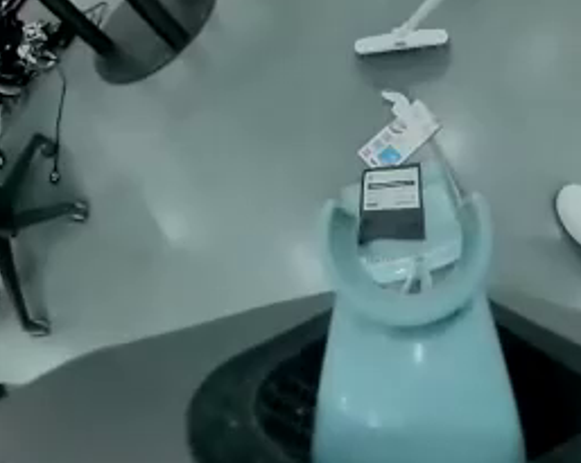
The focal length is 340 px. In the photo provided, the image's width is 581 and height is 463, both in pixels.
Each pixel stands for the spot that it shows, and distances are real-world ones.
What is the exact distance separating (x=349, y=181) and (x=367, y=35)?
0.437 metres

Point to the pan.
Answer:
[408, 240]

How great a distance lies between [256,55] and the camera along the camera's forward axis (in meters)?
0.972

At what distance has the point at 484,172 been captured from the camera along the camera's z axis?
66.7 centimetres

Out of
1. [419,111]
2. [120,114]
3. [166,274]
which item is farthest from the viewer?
[120,114]

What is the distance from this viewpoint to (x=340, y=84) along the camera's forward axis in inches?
33.18

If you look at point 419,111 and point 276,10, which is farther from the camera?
point 276,10

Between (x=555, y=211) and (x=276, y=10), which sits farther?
(x=276, y=10)

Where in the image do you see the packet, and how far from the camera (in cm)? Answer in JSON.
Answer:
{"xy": [403, 141], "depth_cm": 75.4}

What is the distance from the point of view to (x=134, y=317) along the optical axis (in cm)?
99.5

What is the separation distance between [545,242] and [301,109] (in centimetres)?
68.5

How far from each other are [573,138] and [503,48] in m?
0.311

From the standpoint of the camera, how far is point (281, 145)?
2.900ft

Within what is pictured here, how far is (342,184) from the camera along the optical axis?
802 mm

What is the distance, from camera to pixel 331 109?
843 mm

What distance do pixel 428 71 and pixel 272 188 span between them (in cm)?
50.1

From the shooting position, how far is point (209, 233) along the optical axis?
0.931 m

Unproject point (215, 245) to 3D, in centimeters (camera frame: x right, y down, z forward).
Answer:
(-18.5, 3.6, 91.8)

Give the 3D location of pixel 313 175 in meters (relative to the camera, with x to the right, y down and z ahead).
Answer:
(0.051, -0.134, 0.836)
